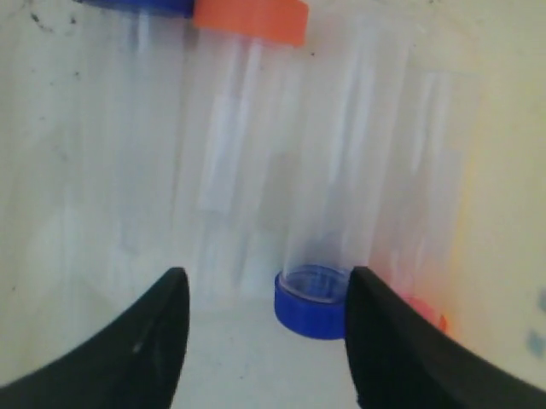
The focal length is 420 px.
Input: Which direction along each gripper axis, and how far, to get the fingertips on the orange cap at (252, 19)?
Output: 5 mm to the left, 75 mm up and 32 mm forward
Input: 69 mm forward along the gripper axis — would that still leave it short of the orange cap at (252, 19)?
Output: Nope
